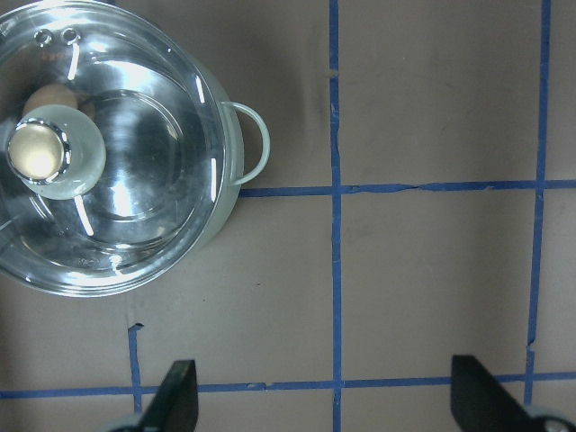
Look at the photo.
Need depth of the lid at (112, 132) from the camera. Roughly is fine. Answer: 41 cm.
Based on this wrist cam shot, is the lid at (112, 132) left of where the TCP is now? Return a boolean. Answer: True
In the wrist cam, what up/down offset separates the end effector's pointing axis from the lid at (112, 132)? Roughly is fine. Answer: 12 cm up in the tool frame.
